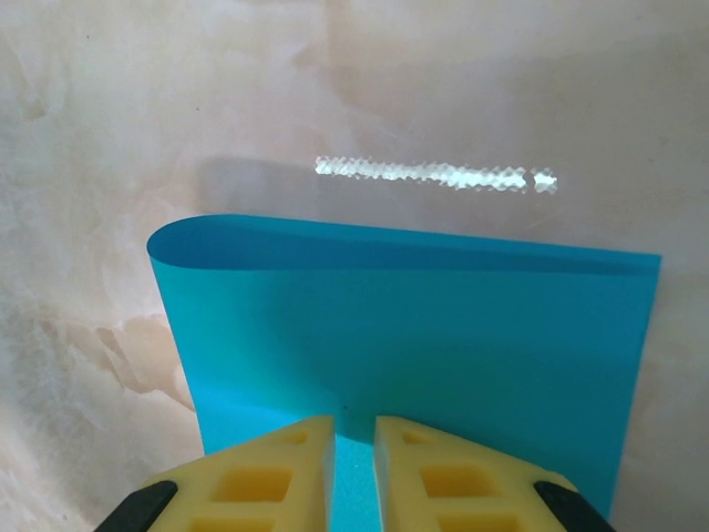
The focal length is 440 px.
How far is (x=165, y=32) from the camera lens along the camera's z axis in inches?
3.61

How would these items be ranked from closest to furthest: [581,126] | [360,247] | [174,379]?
1. [581,126]
2. [360,247]
3. [174,379]

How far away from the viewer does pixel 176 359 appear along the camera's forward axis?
121 mm

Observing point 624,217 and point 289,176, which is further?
point 289,176

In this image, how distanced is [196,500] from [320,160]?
59 millimetres

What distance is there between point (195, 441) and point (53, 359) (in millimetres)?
73

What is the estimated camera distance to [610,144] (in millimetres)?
60

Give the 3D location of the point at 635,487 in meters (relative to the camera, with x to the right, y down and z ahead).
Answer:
(0.046, 0.036, 0.071)

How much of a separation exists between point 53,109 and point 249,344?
8.7 centimetres

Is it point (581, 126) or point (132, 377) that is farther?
point (132, 377)

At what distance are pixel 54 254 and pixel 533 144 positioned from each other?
14.4cm

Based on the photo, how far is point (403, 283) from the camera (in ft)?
0.257

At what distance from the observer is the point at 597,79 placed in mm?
59

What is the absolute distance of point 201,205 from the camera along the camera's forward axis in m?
0.101

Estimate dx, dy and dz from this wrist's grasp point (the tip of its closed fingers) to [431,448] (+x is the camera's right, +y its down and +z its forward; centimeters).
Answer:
(1.2, -0.5, -2.0)

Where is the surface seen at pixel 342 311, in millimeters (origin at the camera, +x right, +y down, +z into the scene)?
(-2, 8, 85)

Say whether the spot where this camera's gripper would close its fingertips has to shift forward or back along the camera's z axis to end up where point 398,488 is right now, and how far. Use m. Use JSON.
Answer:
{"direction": "back", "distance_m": 0.031}

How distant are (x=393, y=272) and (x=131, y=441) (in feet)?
0.400

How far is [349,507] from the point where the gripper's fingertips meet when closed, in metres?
0.023

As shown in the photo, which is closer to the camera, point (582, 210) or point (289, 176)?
point (582, 210)

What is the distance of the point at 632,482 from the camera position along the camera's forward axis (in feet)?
0.233

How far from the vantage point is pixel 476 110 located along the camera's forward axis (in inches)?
2.65

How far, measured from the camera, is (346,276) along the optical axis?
8.2 cm

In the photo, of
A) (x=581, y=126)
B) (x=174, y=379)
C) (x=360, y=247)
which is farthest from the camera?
(x=174, y=379)

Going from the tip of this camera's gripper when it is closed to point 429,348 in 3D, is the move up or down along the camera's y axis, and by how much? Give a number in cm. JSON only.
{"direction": "up", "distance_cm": 2.1}

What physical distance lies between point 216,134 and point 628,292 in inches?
3.24

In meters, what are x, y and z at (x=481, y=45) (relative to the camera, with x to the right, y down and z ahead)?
(0.019, -0.034, 0.065)
